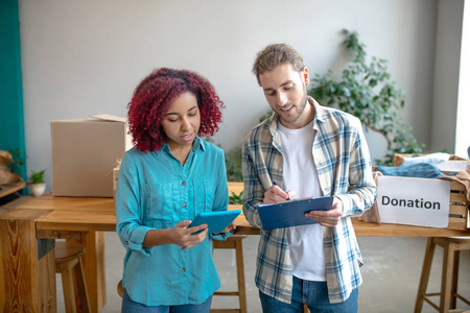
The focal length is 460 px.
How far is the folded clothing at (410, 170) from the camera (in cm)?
219.7
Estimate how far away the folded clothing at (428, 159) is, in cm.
268.8
